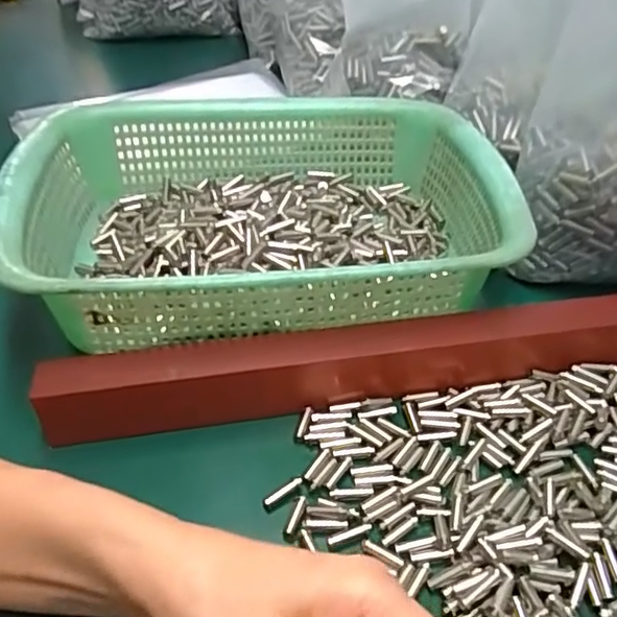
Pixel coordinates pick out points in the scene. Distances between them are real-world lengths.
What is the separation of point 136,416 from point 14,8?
0.82 metres

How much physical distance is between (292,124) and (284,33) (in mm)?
209

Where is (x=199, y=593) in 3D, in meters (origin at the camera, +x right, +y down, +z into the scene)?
(-0.034, 0.089, 0.198)

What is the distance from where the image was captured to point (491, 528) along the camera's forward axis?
0.28 meters

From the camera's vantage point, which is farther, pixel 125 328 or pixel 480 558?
pixel 125 328

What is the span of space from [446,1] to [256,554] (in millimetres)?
457

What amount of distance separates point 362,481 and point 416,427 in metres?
0.05

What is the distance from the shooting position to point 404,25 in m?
0.53

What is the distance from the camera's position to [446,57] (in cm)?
53.1

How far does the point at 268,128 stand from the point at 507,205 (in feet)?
0.66

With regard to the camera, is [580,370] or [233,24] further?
[233,24]

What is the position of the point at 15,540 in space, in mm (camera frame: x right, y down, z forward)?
(-106, 84, 236)

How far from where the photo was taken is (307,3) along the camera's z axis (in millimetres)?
652

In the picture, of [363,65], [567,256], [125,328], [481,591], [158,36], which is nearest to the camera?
[481,591]

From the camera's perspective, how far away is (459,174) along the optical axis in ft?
1.48

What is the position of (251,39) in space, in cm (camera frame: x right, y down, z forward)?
(-6.3, -30.5, 75.6)

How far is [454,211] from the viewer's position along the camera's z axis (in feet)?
1.51

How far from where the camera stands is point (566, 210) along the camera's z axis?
38.9 cm

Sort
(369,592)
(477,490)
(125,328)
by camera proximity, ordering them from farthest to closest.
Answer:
(125,328) → (477,490) → (369,592)

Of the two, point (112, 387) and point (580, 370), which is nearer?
point (112, 387)

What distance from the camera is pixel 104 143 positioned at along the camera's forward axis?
476 mm

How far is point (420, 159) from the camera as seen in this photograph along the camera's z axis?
49.6cm

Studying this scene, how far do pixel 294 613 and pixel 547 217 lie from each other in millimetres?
298
